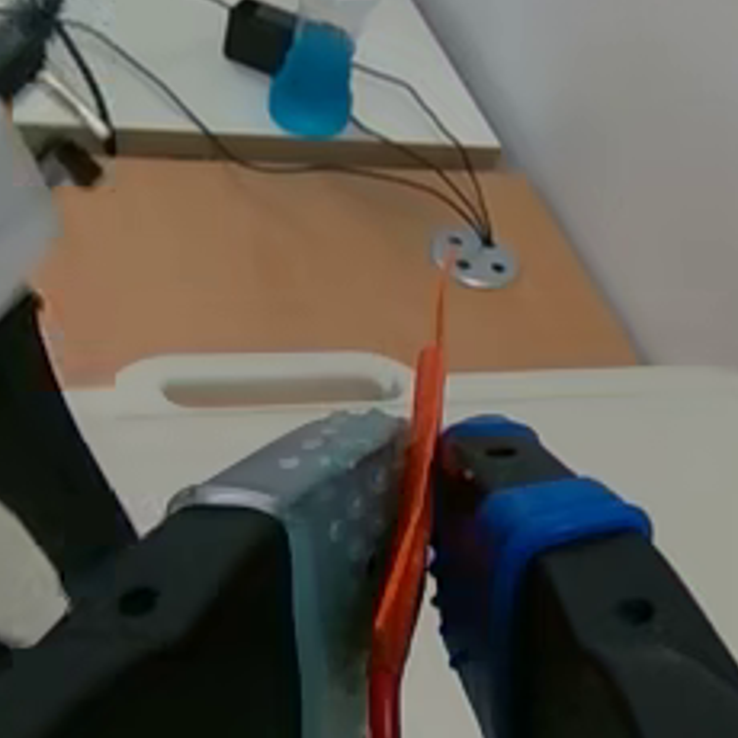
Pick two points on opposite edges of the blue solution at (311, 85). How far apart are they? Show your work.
Physical span: about 9.2 cm
Edges: (309, 136), (315, 24)
Span in the image = sqrt((315 - 309)^2 + (136 - 24)^2) = 112 px
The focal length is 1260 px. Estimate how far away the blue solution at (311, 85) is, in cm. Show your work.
Depth = focal length * physical span / span in the image = 1260 * 9.2 / 112 = 103.5 cm
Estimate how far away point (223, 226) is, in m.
0.946
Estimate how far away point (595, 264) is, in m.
1.051
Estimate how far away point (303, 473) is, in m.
0.111
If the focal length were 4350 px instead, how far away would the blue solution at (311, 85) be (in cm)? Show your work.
Depth = focal length * physical span / span in the image = 4350 * 9.2 / 112 = 357.3 cm
